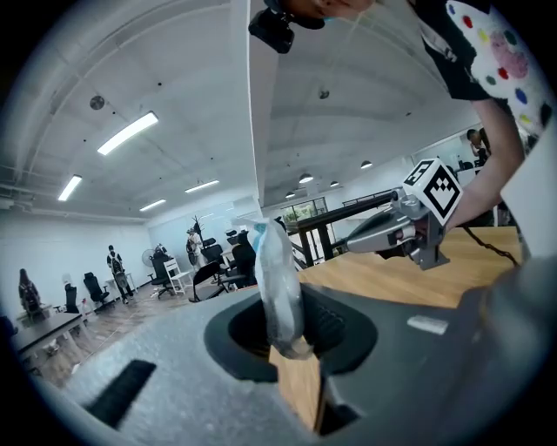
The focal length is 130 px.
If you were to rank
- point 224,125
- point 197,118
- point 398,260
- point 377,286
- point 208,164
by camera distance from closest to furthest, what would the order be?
point 377,286 → point 398,260 → point 197,118 → point 224,125 → point 208,164

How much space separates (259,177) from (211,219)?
3.252 m

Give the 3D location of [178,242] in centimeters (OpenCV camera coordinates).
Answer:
(-430.6, 92.5, 461.4)

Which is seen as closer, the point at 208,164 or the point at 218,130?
the point at 218,130

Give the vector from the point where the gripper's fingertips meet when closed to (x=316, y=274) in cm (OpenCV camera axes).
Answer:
(16.3, 22.1, 51.5)

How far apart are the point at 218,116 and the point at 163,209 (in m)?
4.615

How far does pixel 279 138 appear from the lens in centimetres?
390.4

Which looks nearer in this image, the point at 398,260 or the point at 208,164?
the point at 398,260

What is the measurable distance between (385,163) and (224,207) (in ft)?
26.396

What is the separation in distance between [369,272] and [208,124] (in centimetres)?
392.3

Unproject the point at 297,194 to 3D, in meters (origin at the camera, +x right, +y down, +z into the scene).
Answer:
(0.835, -1.455, 7.318)

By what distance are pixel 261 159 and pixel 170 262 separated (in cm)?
341.1

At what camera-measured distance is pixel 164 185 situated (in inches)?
161.98

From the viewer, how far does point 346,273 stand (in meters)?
0.532

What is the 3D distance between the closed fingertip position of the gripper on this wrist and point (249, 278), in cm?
180.4

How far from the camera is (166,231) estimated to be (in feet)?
14.754

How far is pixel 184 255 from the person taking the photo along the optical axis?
4.633m

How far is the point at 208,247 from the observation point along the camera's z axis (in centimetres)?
286.1

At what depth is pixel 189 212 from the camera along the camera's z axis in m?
4.843

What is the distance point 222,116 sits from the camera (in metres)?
2.459

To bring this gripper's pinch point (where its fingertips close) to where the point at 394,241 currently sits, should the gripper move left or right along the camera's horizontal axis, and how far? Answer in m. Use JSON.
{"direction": "right", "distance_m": 0.161}

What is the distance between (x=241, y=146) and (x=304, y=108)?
2.264 meters

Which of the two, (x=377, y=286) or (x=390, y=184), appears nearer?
(x=377, y=286)

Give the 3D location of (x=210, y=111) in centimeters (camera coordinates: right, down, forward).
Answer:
(-159.1, -239.3, 219.2)

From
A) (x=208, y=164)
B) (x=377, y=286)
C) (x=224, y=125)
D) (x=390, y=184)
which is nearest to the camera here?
(x=377, y=286)

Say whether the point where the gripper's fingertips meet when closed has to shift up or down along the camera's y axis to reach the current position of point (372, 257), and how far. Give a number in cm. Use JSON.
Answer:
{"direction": "down", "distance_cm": 13.7}

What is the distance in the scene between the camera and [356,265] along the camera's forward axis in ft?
1.890
